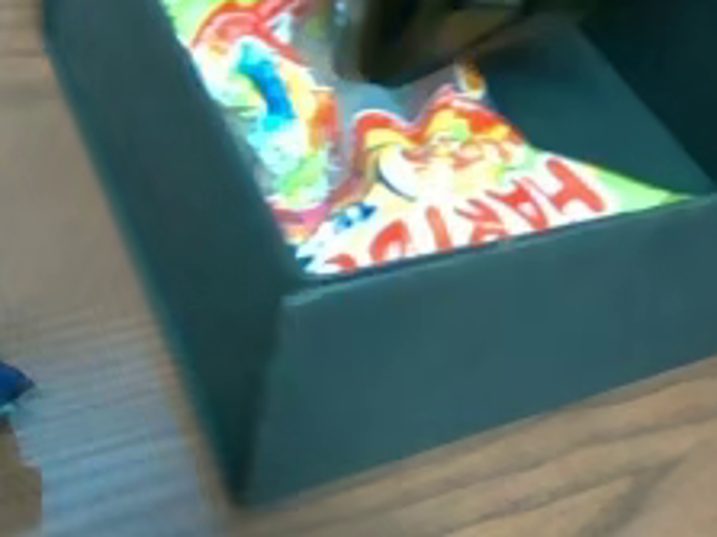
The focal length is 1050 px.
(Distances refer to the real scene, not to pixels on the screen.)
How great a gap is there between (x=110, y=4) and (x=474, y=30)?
0.090 metres

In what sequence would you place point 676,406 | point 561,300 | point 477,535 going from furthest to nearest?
point 676,406 > point 477,535 > point 561,300

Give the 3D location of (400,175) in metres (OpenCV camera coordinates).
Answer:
(0.011, -0.024, 0.264)

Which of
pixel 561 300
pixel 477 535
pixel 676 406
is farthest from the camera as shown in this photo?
pixel 676 406

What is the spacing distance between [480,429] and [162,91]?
11.4cm

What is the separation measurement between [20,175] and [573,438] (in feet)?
0.558

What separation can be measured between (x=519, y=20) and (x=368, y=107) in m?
0.046

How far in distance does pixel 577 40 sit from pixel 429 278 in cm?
22.9

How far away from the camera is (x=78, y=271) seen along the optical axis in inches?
11.06

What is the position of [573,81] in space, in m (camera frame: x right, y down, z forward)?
(0.079, -0.068, 0.376)

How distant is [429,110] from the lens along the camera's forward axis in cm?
28.0

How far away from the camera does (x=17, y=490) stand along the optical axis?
23.7cm

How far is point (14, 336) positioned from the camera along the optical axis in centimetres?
26.3

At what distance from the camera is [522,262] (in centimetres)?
20.5

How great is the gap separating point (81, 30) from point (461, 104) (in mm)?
107

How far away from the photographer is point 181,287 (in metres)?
0.256

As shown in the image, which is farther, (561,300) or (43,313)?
(43,313)

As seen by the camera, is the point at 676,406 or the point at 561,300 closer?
the point at 561,300

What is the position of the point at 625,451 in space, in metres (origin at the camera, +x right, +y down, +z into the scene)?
(0.071, 0.049, 0.274)

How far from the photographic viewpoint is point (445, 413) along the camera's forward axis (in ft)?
0.814

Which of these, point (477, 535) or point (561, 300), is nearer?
point (561, 300)

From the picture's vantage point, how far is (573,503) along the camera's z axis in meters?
0.261

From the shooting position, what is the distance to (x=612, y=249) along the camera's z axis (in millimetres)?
214
